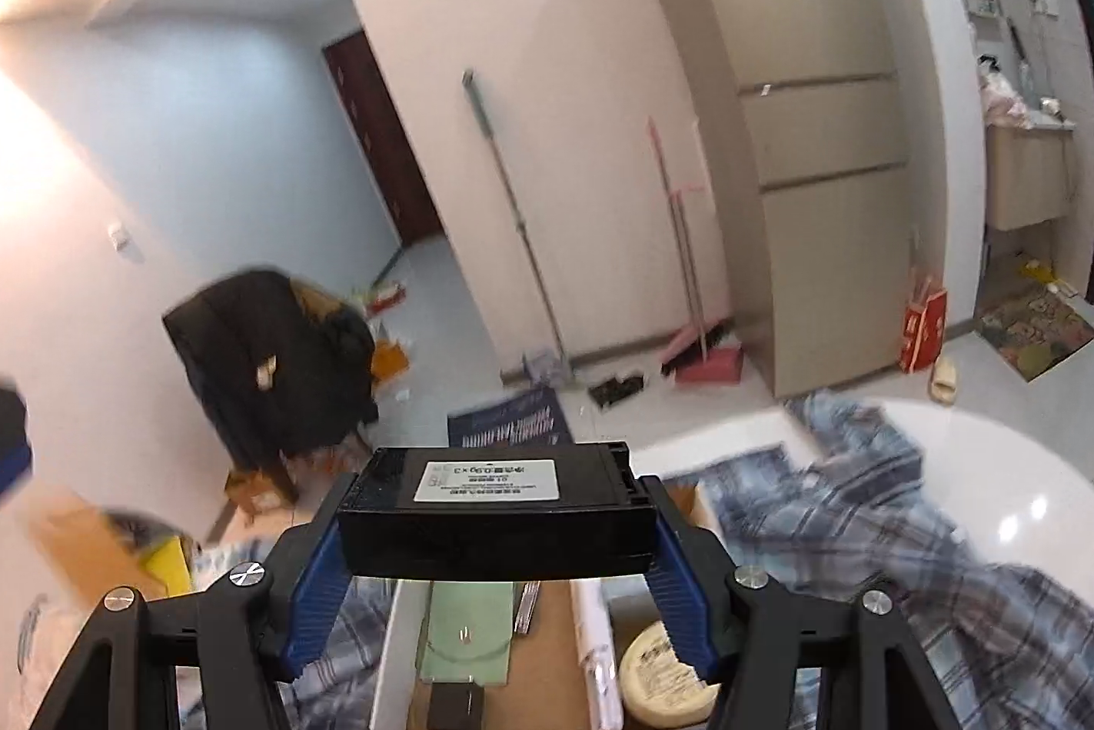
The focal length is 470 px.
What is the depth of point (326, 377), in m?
1.415
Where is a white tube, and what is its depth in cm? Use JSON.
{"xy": [592, 643], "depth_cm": 25.5}
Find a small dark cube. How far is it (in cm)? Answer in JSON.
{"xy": [455, 706], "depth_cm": 24.7}
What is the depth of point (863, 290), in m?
1.061
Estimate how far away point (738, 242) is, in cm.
130.7
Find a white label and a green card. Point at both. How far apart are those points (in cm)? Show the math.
White label: at (487, 481), depth ≈ 10.5 cm
Green card: at (469, 629), depth ≈ 31.9 cm
Offset in the image plane ≈ 18.1 cm
Depth offset = 31.9 - 10.5 = 21.4 cm
Total distance = √(offset in the image plane² + depth offset²) = √(18.1² + 21.4²) = 28.0 cm
